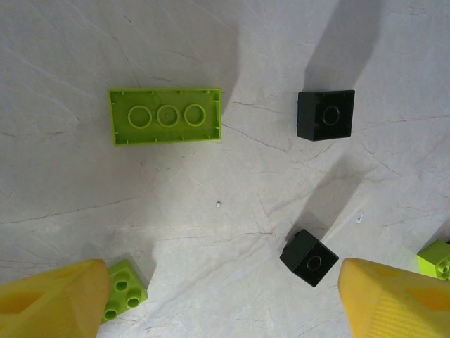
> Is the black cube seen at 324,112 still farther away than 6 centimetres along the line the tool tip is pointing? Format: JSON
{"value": true}
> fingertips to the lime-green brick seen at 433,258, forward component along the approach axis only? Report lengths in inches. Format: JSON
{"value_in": 5.6}
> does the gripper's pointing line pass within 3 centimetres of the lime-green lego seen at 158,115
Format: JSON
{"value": false}
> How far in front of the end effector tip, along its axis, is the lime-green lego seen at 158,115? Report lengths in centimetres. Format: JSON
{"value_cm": 8.8}
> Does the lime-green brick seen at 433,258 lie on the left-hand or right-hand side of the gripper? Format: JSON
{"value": "right"}
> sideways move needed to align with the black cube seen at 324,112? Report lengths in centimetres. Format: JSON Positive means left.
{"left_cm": -6.7}
